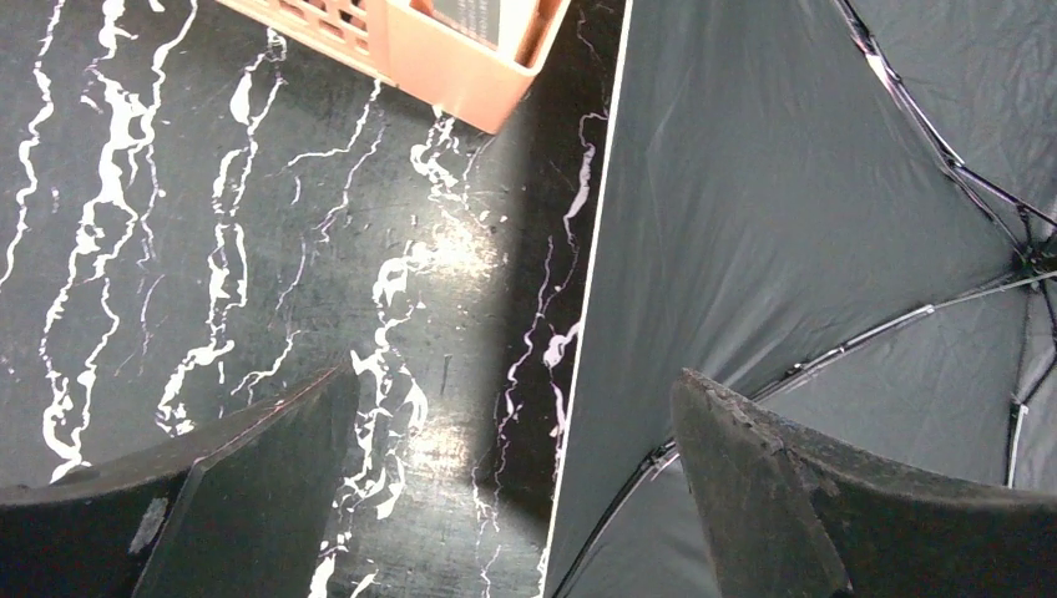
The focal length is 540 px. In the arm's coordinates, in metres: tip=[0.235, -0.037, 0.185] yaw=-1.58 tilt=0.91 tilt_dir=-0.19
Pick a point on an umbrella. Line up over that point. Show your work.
Umbrella: at (824, 262)
Going straight down, the gripper lands at: (445, 338)
Error right in the image ≈ 0.261 m
Error up in the image ≈ 0.051 m
Image right, in the arm's axes = (cos(yaw), sin(yaw)) = (cos(-1.58), sin(-1.58)) = (-0.009, -1.000)
Image up, in the arm's axes = (-sin(yaw), cos(yaw)) = (1.000, -0.009)
Move = error right × image right + error up × image up = 0.261 × (-0.009, -1.000) + 0.051 × (1.000, -0.009) = (0.049, -0.261) m
New position = tip + move = (0.235, -0.037) + (0.049, -0.261) = (0.284, -0.298) m
Length of the move = √(0.049² + (-0.261)²) = 0.266 m
Already lined up (within 0.02 m)? 0.266 ≥ 0.02, so no
